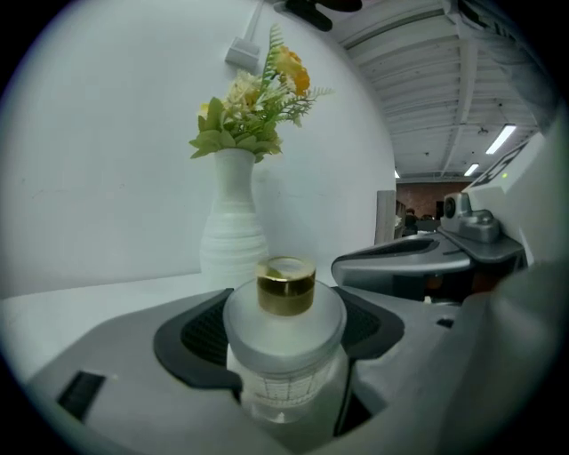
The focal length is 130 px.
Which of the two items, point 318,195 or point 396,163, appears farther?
point 396,163

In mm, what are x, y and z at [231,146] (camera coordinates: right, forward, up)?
(-66, 143, 98)

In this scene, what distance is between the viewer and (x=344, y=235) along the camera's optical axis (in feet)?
1.902

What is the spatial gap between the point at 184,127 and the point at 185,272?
0.963 feet

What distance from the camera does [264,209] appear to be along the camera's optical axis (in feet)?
1.052

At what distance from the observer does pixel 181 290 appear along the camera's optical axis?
0.196 m

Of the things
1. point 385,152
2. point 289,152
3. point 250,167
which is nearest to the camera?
point 250,167

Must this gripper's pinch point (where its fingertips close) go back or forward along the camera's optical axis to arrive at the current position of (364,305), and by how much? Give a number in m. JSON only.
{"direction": "back", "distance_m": 0.042}

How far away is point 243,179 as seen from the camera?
0.162 m

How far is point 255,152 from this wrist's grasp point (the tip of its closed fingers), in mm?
174

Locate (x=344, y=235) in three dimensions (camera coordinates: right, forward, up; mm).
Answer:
(267, 579, -39)

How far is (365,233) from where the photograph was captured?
762 mm

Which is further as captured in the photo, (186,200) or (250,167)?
(186,200)

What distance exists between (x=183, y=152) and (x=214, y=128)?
137 millimetres

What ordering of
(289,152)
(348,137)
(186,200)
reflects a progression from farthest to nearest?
(348,137) → (289,152) → (186,200)

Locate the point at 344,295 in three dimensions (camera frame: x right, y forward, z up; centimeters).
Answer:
(4.3, 8.6, -5.0)

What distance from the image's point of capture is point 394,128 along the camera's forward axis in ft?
6.365

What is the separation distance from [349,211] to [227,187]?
1.909 feet

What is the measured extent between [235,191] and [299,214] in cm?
25.7

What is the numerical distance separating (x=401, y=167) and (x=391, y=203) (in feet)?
17.300

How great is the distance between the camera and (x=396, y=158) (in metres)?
3.335

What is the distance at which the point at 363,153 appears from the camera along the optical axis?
0.695 meters

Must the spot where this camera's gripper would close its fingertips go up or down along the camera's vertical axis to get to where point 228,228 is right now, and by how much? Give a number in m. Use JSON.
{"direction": "up", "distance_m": 0.051}

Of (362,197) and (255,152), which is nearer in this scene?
(255,152)

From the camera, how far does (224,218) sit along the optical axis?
0.499ft

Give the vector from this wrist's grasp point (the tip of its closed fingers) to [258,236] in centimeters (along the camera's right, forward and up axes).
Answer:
(-4.3, 6.1, 4.0)

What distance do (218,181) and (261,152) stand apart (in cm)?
7.5
